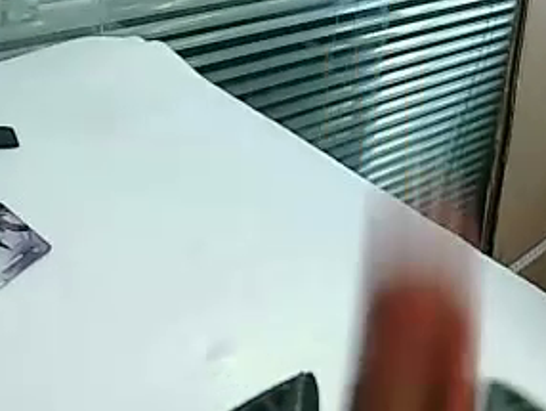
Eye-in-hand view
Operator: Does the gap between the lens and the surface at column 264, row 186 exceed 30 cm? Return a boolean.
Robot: True
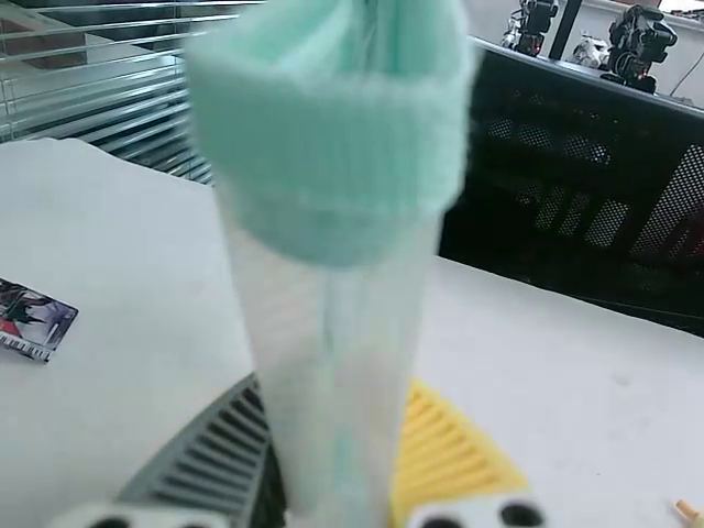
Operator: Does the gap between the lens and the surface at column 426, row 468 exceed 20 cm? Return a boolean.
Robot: False
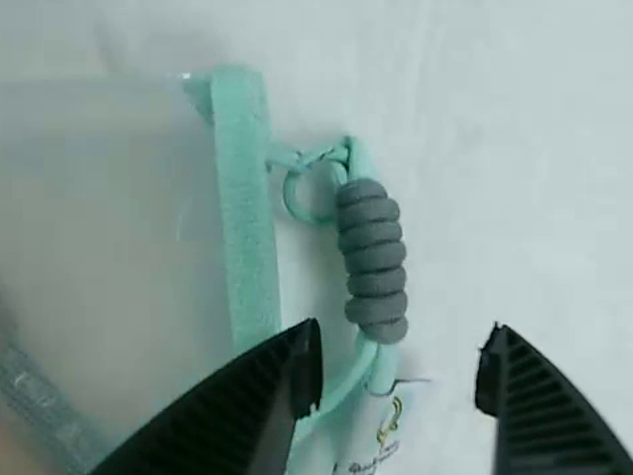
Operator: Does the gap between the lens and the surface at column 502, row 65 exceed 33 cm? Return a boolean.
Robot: False
